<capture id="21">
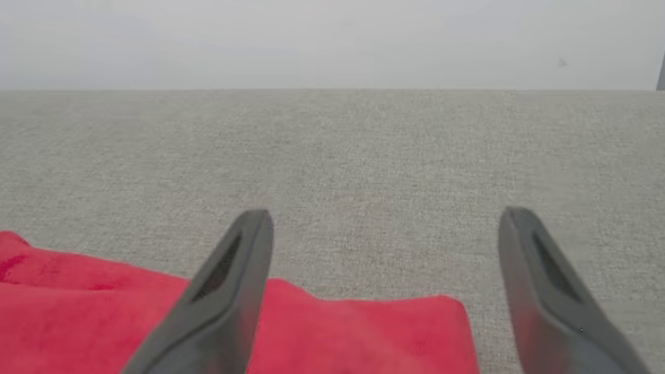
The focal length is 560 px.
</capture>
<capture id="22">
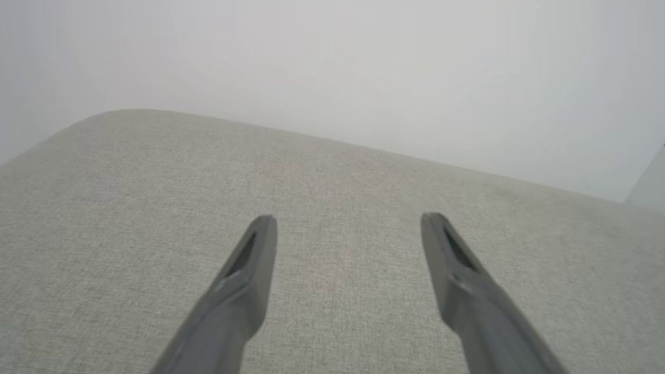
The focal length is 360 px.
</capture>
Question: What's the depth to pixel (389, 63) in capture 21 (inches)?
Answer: Roughly 23.8 inches

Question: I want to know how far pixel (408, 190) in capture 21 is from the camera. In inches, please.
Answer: Roughly 12.0 inches

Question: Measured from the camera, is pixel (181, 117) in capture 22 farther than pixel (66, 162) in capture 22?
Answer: Yes

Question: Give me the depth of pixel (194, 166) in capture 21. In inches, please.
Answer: Roughly 13.5 inches

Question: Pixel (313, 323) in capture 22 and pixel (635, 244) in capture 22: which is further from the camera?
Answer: Pixel (635, 244) in capture 22

